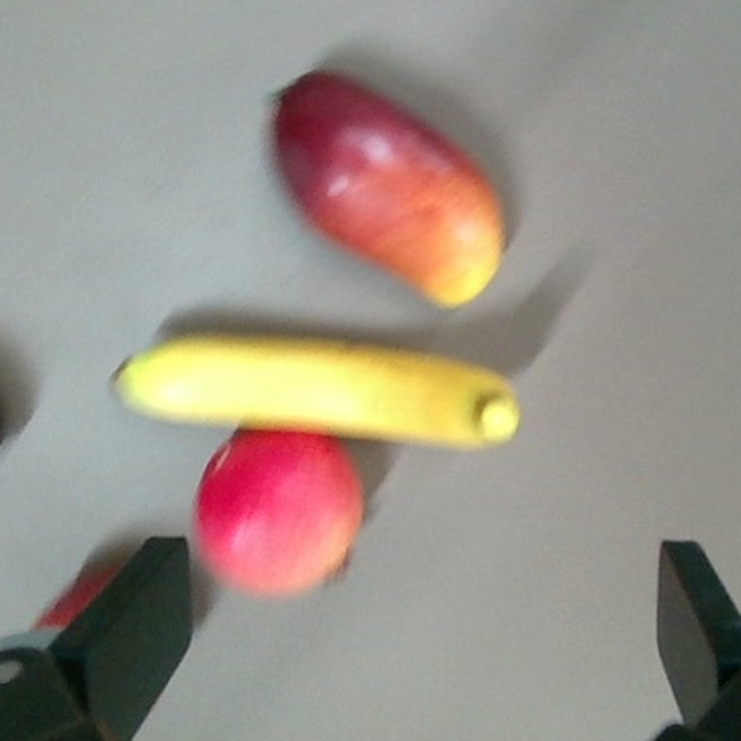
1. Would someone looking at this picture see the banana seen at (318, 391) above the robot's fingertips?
yes
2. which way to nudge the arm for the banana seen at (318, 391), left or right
left
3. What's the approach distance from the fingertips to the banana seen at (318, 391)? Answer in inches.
approx. 8.2 in
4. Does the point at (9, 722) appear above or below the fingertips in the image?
below
